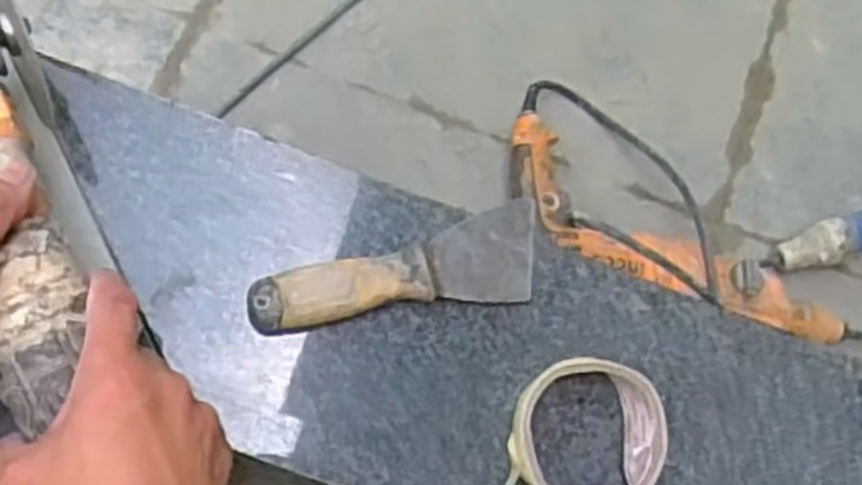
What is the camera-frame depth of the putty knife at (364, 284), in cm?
53.6
